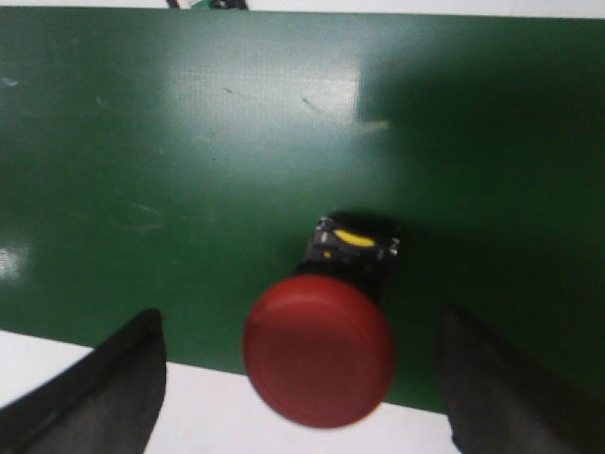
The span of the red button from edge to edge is 0.04 m.
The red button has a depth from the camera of 0.13 m.
